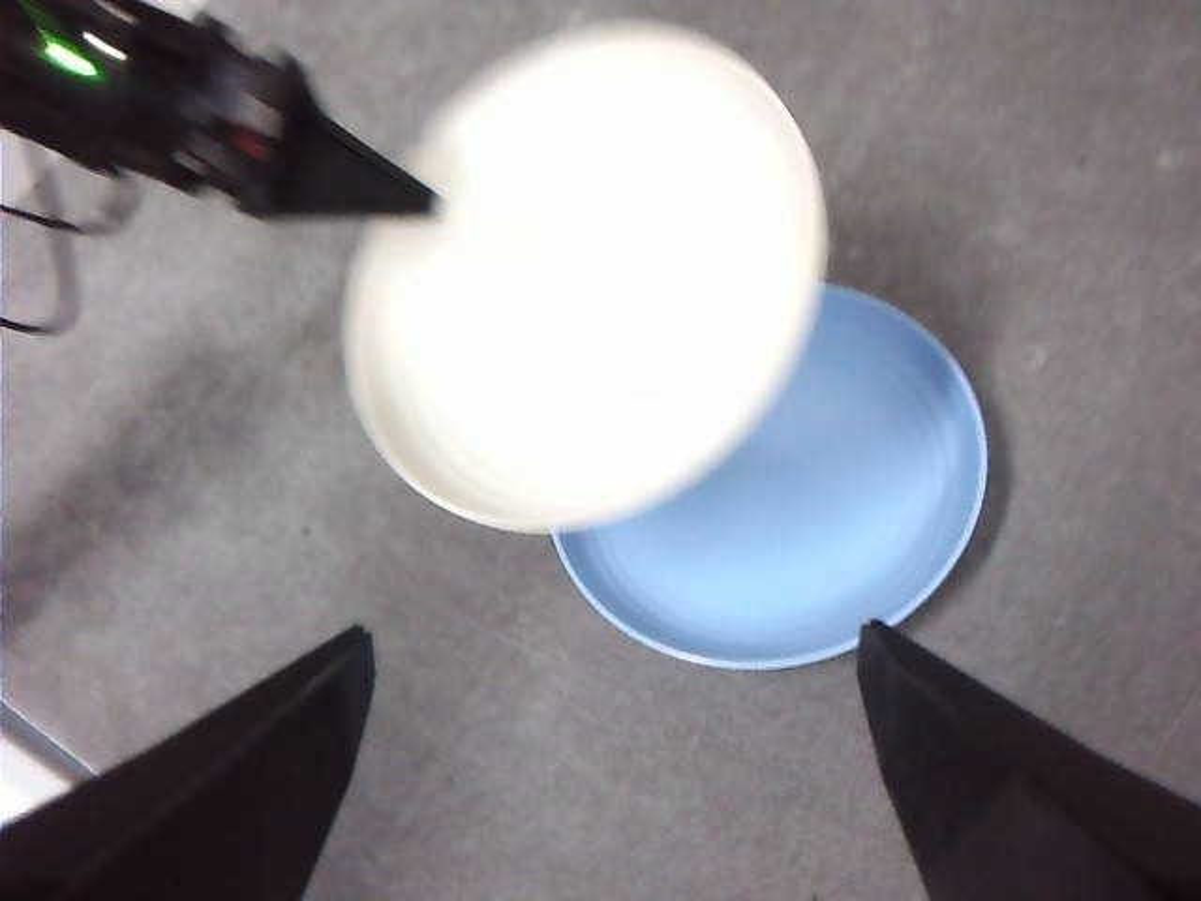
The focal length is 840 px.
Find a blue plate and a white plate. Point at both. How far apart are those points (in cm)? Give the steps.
Blue plate: pixel (826, 517), depth ≈ 38.7 cm
White plate: pixel (584, 273), depth ≈ 34.0 cm
Gap across the image ≈ 14.9 cm
Depth gap = 38.7 - 34.0 = 4.7 cm
Total distance = √(gap across the image² + depth gap²) = √(14.9² + 4.7²) = 15.6 cm
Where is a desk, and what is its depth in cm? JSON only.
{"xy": [1051, 226], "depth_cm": 43.7}
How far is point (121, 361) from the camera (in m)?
0.587
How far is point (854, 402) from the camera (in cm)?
41.1
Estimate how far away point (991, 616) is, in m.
0.351
